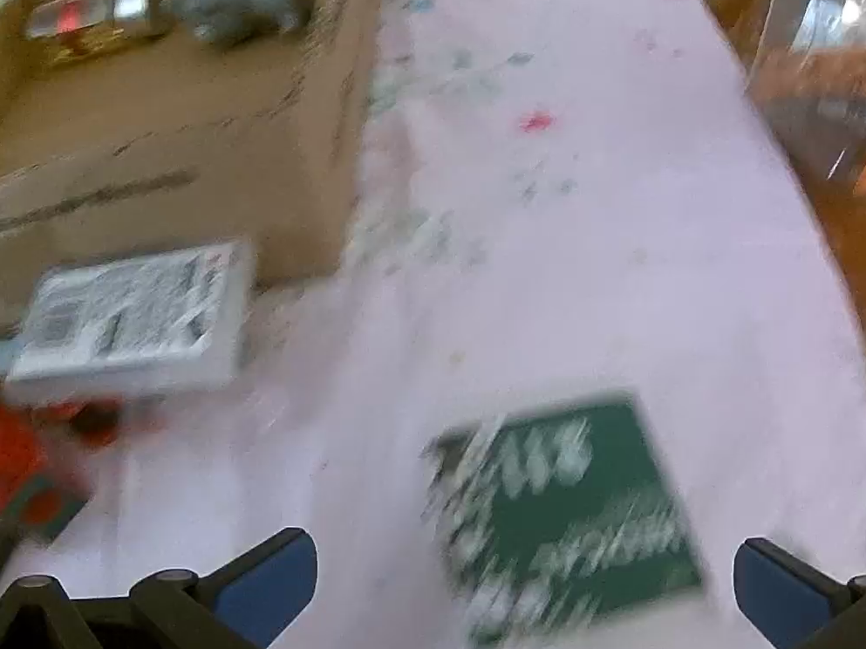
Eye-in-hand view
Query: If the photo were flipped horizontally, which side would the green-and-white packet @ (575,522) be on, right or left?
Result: left
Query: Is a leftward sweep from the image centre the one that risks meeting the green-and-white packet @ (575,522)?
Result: no
